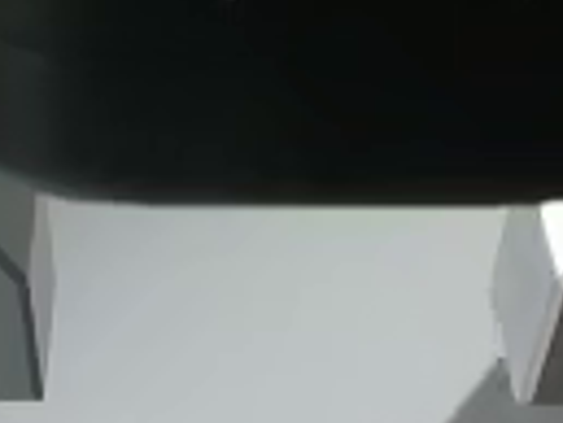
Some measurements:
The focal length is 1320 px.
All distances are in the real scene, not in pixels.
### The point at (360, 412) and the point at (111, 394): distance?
12.1 in

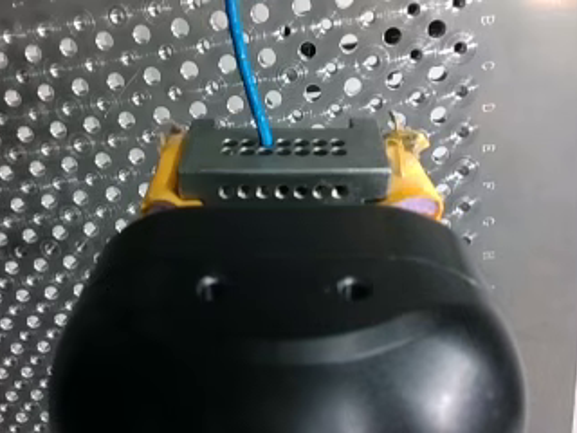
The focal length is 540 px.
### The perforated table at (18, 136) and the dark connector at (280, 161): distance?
9.2 in

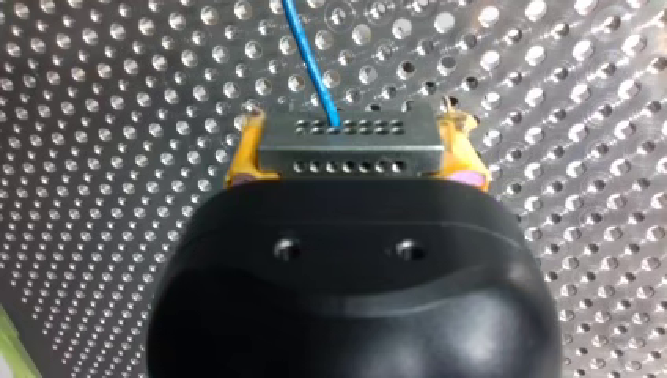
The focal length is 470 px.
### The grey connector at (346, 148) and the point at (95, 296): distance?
14.6 in

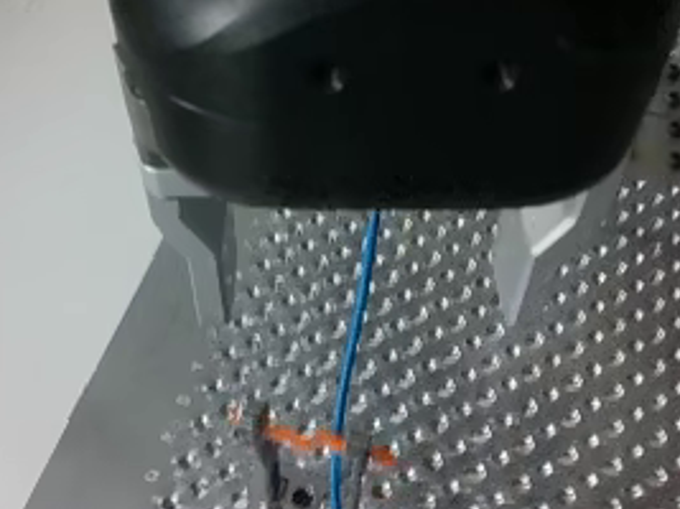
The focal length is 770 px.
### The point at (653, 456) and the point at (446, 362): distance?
4.1 in

